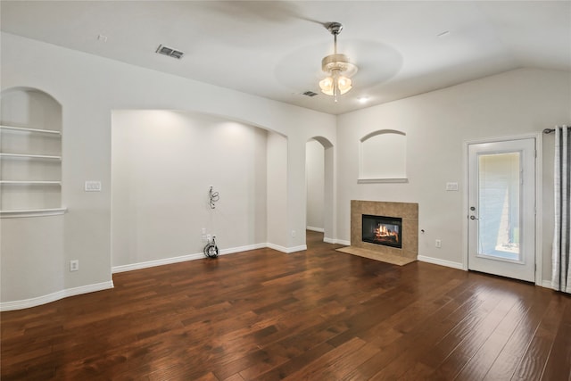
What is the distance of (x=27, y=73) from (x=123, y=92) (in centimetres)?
99

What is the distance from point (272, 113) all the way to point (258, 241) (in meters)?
2.80

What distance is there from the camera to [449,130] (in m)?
4.75

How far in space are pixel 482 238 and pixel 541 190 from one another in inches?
41.4

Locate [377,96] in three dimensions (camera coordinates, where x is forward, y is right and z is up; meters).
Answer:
(5.25, 1.79, 1.81)

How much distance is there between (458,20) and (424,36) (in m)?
0.36

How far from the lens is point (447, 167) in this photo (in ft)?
15.7

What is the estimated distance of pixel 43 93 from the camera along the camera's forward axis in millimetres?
3406

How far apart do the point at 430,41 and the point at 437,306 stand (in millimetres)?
3111

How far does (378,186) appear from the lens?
584 centimetres

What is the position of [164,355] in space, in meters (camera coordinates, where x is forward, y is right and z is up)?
(2.22, -0.99, -1.35)

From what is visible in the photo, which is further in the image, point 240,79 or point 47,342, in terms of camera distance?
point 240,79

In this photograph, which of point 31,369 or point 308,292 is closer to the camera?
point 31,369

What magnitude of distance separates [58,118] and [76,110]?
0.29 m

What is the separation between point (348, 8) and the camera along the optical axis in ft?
8.54

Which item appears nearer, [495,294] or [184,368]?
[184,368]

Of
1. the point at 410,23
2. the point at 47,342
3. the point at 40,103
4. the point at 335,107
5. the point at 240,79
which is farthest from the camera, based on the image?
the point at 335,107

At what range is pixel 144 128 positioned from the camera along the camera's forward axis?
4.62 metres

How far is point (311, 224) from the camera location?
8.98 m

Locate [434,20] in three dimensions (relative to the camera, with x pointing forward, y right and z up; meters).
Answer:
(2.79, 1.54, 1.75)

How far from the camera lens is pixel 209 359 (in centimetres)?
217

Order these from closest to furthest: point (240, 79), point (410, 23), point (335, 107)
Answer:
1. point (410, 23)
2. point (240, 79)
3. point (335, 107)

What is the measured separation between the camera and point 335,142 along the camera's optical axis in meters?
6.64
